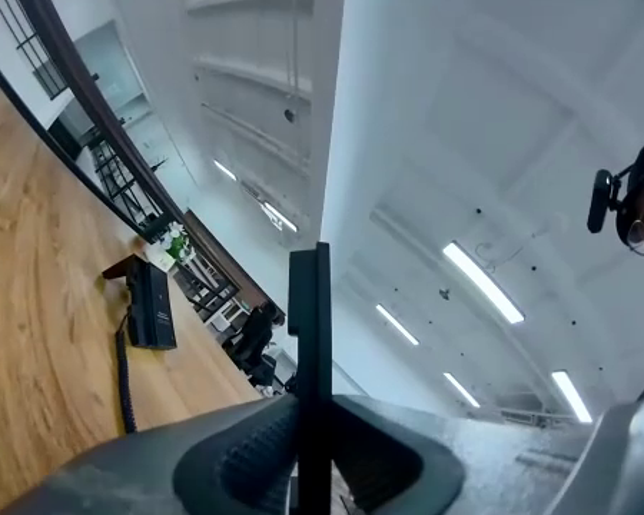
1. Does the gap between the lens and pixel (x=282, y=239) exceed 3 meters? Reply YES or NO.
YES
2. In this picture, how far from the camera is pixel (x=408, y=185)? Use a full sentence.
In this image, the depth of pixel (x=408, y=185) is roughly 3.13 meters.
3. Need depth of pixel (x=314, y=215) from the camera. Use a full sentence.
The image puts pixel (x=314, y=215) at a depth of 2.61 meters.
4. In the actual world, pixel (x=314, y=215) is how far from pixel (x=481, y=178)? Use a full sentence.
The distance separating pixel (x=314, y=215) and pixel (x=481, y=178) is roughly 2.11 meters.
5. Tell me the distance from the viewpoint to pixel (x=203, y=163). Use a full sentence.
Measured from the camera, pixel (x=203, y=163) is 6.40 meters away.
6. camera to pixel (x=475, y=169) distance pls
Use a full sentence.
The distance from the camera to pixel (x=475, y=169) is 2.29 meters.
